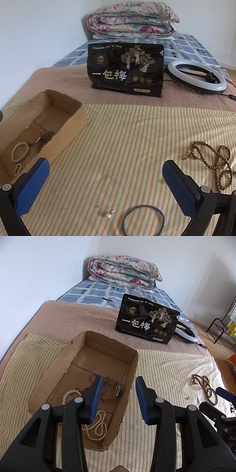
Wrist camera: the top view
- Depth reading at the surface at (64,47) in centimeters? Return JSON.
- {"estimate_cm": 80.6}
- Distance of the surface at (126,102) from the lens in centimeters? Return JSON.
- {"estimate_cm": 38.7}
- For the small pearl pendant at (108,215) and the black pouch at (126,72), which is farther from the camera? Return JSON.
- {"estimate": "black pouch"}
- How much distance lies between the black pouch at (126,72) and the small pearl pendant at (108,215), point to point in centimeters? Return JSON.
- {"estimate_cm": 36.0}
